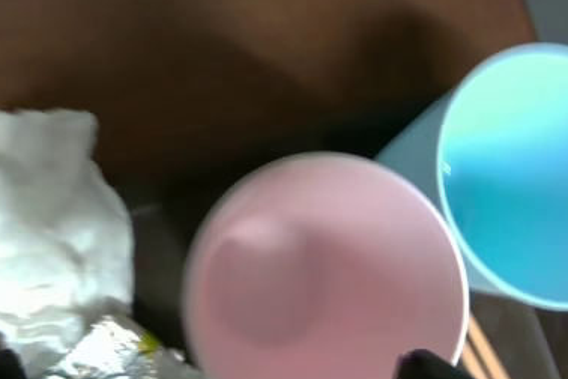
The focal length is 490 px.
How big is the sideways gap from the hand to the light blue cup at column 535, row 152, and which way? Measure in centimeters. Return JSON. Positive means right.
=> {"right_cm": 11.5}
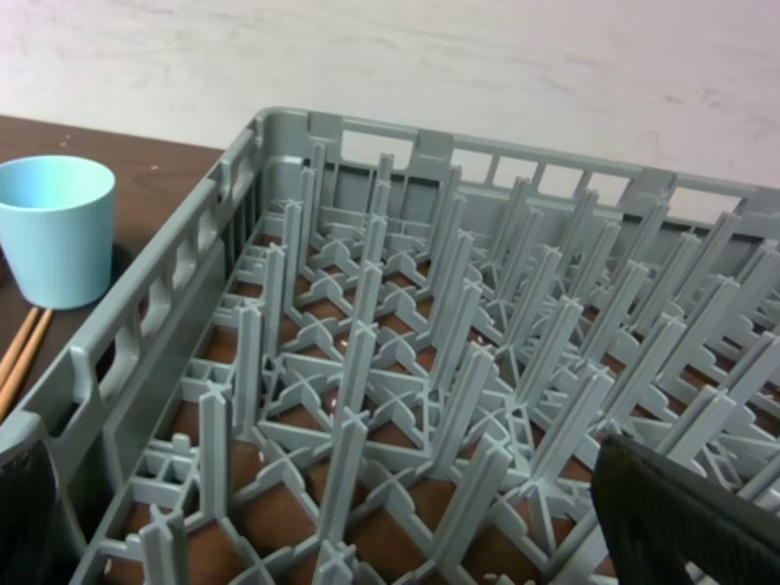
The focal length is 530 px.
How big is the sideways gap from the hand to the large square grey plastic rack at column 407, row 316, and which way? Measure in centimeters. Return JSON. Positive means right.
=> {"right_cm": 5.7}
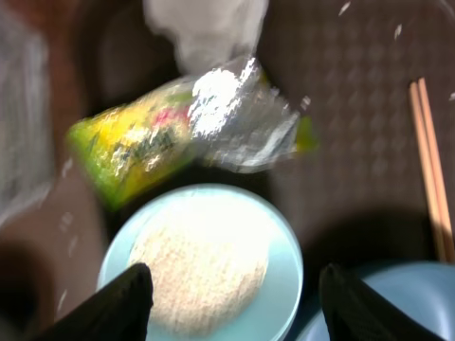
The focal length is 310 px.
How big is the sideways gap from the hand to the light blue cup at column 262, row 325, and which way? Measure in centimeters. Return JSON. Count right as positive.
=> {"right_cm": 1.6}
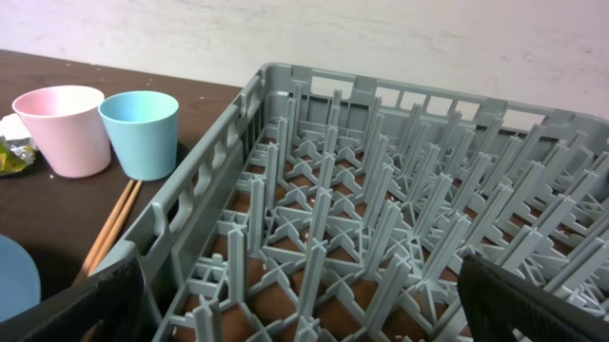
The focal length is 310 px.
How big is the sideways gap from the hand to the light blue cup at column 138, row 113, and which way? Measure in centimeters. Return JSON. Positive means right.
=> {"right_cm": -19.0}
